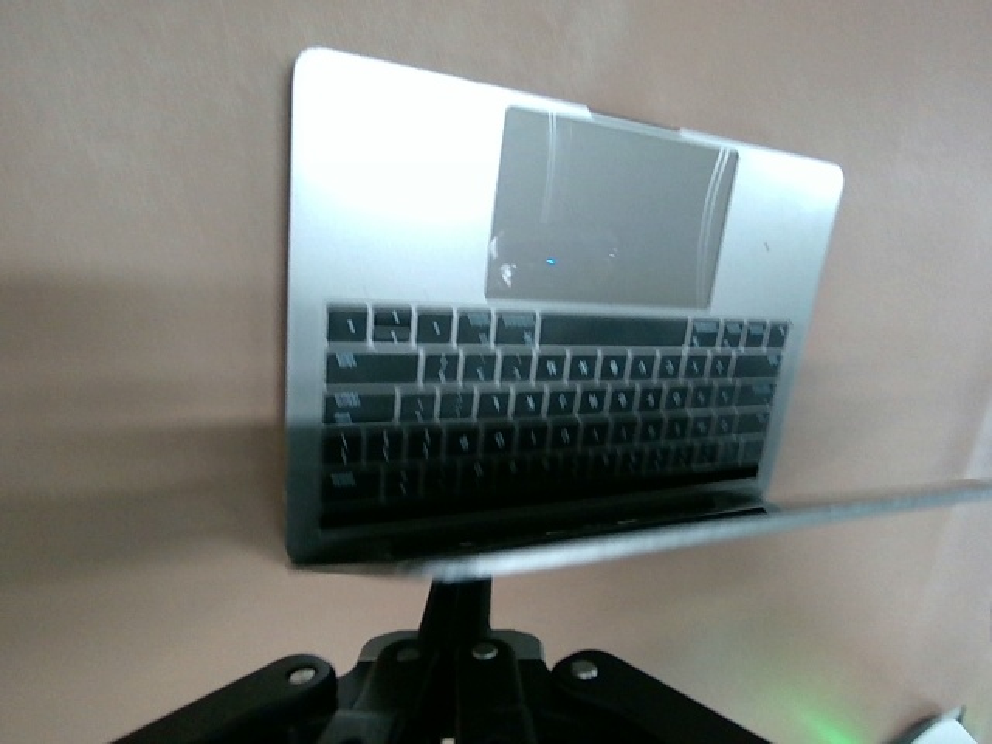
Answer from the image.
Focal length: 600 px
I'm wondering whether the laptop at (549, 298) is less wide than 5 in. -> no
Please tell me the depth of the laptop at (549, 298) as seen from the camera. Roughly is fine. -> 29 cm
